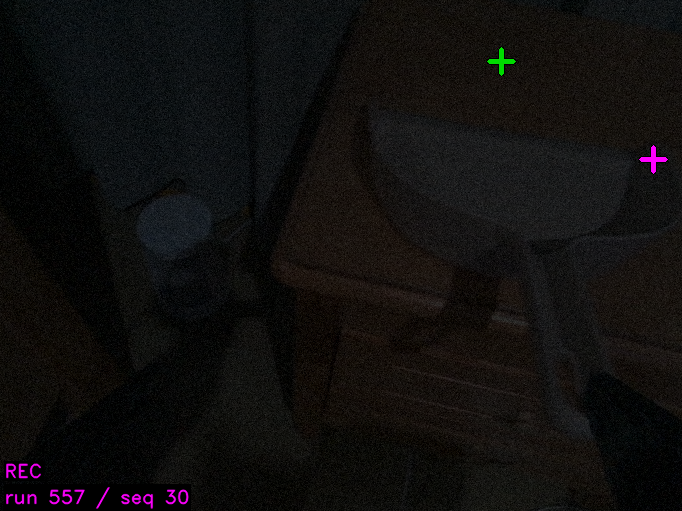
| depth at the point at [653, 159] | 41.3 centimetres |
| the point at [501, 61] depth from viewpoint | 50.0 centimetres |
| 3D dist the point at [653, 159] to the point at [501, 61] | 16.7 centimetres |
